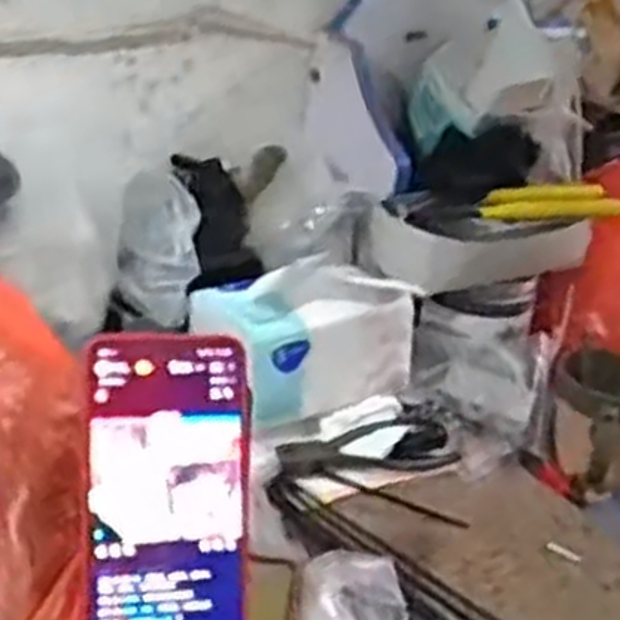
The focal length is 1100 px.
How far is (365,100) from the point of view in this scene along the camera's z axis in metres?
0.938

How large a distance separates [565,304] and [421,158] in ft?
0.625

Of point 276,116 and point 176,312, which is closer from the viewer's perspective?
point 176,312

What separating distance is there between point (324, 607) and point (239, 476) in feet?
0.350

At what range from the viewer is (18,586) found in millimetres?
501

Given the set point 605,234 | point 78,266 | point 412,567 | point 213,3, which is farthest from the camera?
point 605,234

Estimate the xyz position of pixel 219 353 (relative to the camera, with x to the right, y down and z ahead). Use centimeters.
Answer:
(-4.3, 2.1, 53.7)

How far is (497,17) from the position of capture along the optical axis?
3.349ft

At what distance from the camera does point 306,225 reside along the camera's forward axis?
85.9 centimetres

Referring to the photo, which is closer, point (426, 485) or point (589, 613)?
point (589, 613)

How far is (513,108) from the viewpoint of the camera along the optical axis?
3.262ft

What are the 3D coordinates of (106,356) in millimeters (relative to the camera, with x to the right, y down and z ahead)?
(-96, 22, 527)

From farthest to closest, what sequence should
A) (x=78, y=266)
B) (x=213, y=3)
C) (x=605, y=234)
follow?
(x=605, y=234)
(x=213, y=3)
(x=78, y=266)

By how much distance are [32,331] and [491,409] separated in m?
0.405

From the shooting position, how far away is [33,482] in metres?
0.529

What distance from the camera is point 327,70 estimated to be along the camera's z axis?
38.31 inches

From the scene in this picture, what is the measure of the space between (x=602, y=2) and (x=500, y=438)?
21.92 inches

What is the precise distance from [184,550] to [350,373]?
0.298 m

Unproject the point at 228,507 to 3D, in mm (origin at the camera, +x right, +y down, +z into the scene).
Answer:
(-39, 96, 537)

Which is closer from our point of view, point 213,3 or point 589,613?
point 589,613

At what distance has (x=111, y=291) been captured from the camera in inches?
31.59

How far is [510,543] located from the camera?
75.6 cm

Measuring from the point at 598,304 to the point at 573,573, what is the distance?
305mm
